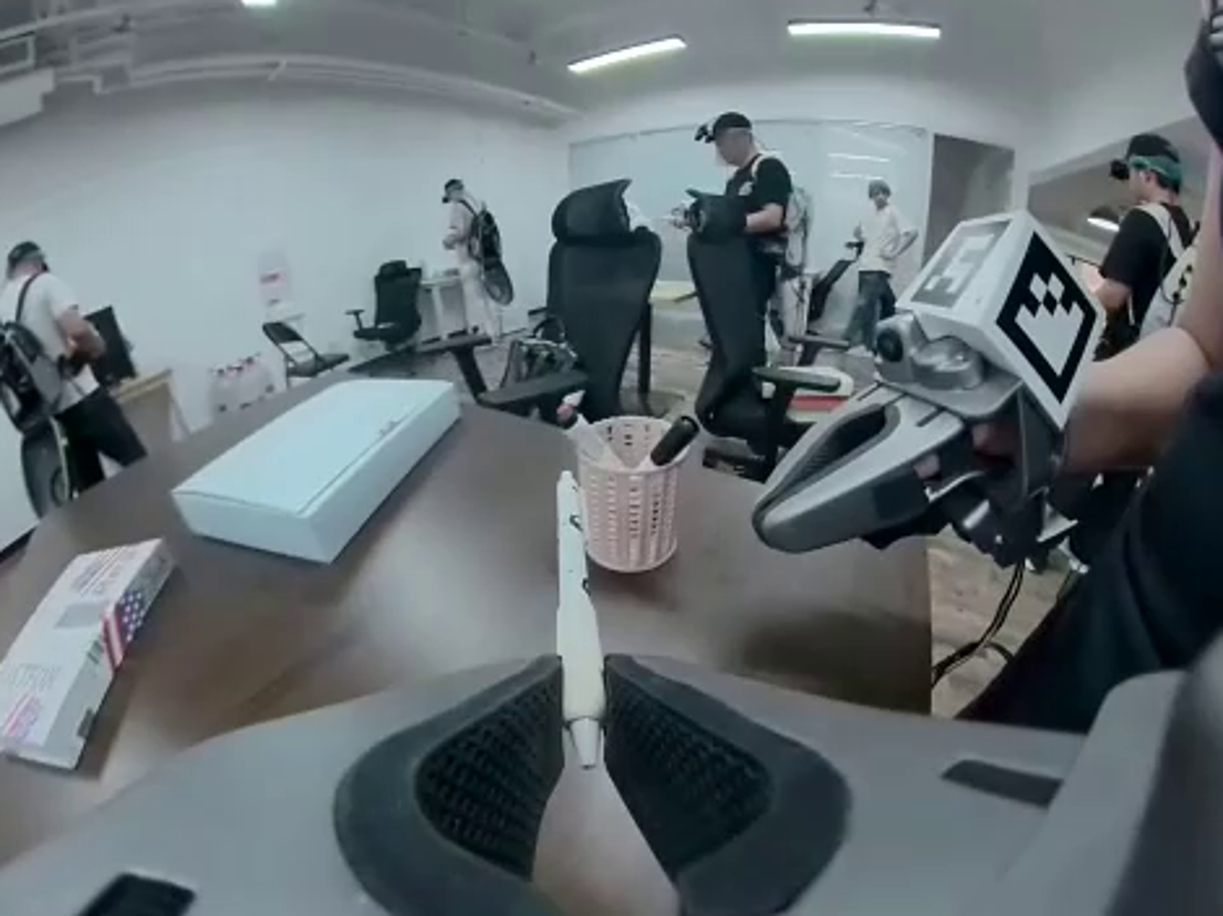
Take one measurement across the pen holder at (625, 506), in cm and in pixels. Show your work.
Actual size ≈ 13.0 cm
Opposite edges: (632, 417), (632, 571)
Size in pixels = 571 − 417 = 154 px
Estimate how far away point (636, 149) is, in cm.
396.8
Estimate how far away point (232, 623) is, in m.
0.267
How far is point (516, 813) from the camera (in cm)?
7.1
